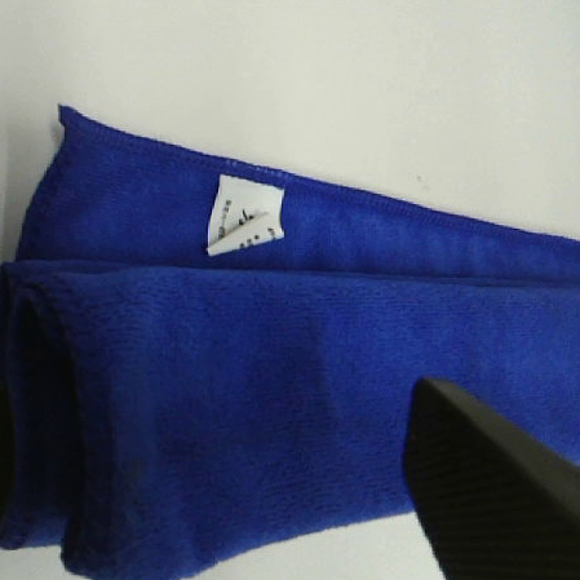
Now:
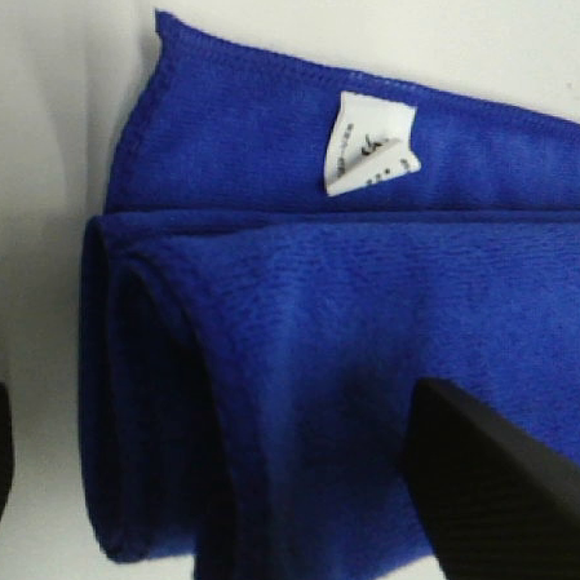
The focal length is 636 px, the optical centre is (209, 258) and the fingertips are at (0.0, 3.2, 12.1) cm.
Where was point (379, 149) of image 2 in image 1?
[251, 220]
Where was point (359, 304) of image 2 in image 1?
[212, 327]
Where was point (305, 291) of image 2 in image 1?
[163, 312]
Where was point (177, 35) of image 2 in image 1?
[77, 124]
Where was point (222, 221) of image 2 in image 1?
[110, 267]
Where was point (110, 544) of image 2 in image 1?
out of view
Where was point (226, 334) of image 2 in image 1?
[89, 334]
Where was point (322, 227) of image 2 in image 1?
[187, 270]
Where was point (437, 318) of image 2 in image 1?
[281, 344]
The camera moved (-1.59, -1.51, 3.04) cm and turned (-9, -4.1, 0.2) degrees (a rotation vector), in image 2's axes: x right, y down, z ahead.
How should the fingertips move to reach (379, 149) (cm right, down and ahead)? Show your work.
Match in image 1: (251, 220)
Lens distortion: small
With the camera's turn undone = (251, 220) rotated by (9, 4.1, -0.2) degrees = (298, 117)
Disparity in x = 298 - 379 = -81 px
Pixels from centre = 298 - 209 = 89 px
Depth = (focal length * move right - pixels from centre * move ahead) / disparity = (636 * (-1.59) - 89 * 3.04) / (-81) = (-1011.24 - 270.56) / (-81) = -1281.8 / (-81) = 15.8 cm
Right of the camera = (x - centre x) * depth / focal length = (379 - 209) * 15.8 / 636 = 4.2 cm
Down from the camera = (y - centre y) * depth / focal length = (149 - 258) * 15.8 / 636 = -2.7 cm
From the fingertips = (right, down, depth) - fingertips = (4.2, -2.7, 15.8) - (0.0, 3.2, 12.1) = (4.2, -5.9, 3.7) cm
Would closing now pinch that exact spot? no
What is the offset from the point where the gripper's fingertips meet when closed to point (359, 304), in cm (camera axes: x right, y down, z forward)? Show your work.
Match in image 1: (212, 327)
Lens distortion: small
With the camera's turn undone = (212, 327) rotated by (9, 4.1, -0.2) degrees = (258, 227)
Disparity in x = 258 - 359 = -101 px
Pixels from centre = 258 - 209 = 49 px
Depth = (focal length * move right - pixels from centre * move ahead) / disparity = (636 * (-1.59) - 49 * 3.04) / (-101) = (-1011.24 - 148.96) / (-101) = -1160.2 / (-101) = 11.5 cm
Right of the camera = (x - centre x) * depth / focal length = (359 - 209) * 11.5 / 636 = 2.7 cm
Down from the camera = (y - centre y) * depth / focal length = (304 - 258) * 11.5 / 636 = 0.8 cm
From the fingertips = (right, down, depth) - fingertips = (2.7, 0.8, 11.5) - (0.0, 3.2, 12.1) = (2.7, -2.4, -0.6) cm
Would closing now pinch that exact spot? no
